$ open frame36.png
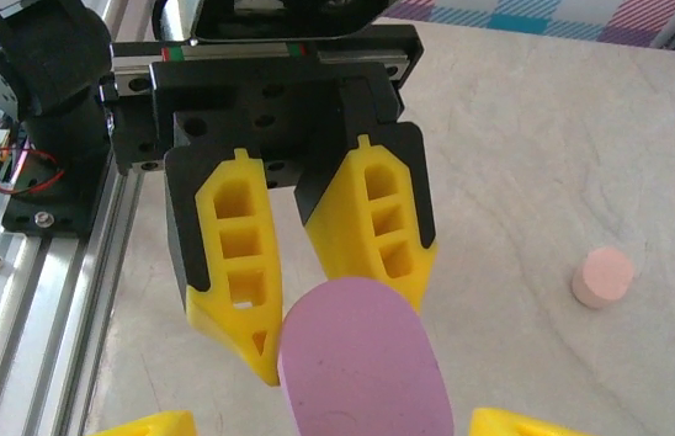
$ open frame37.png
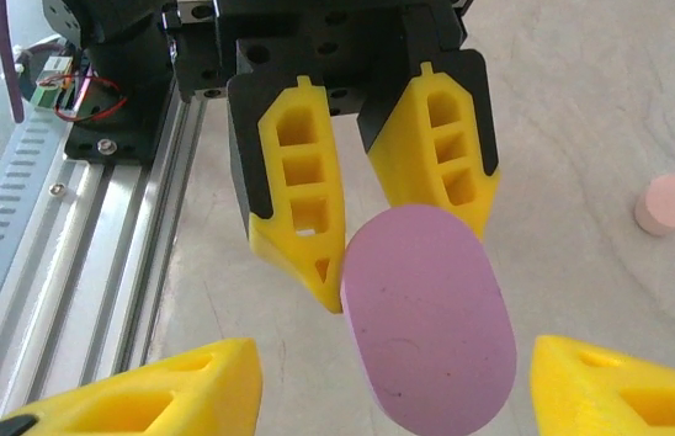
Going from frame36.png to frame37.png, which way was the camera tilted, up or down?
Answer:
Down
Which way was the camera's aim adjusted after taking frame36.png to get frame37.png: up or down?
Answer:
Down
